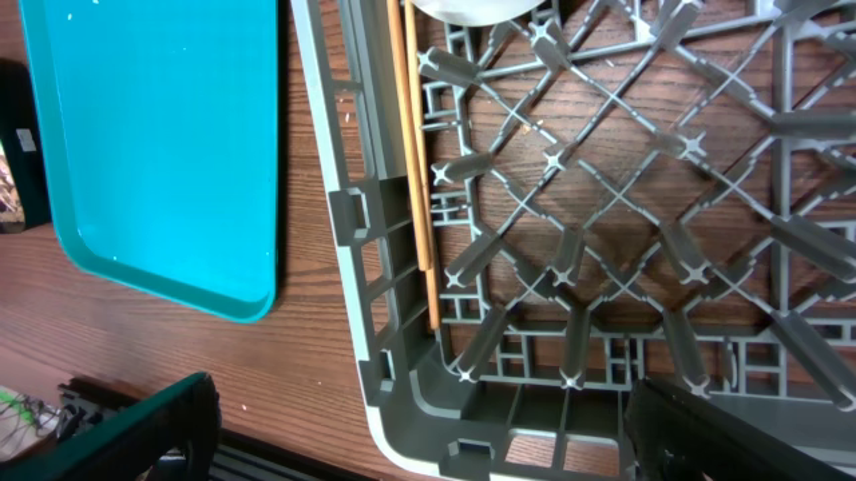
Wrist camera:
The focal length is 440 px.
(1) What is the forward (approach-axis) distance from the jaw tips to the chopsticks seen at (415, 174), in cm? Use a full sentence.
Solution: The remaining forward travel before the fingers are even with the chopsticks seen at (415, 174) is 20.4 centimeters.
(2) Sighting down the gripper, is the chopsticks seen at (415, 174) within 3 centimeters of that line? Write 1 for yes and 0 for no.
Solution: 1
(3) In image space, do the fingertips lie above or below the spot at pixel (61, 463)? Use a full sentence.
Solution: The fingertips appear above the spot at pixel (61, 463) in the picture.
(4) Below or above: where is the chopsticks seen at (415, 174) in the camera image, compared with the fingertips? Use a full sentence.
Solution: In the camera image, the chopsticks seen at (415, 174) is above the fingertips.
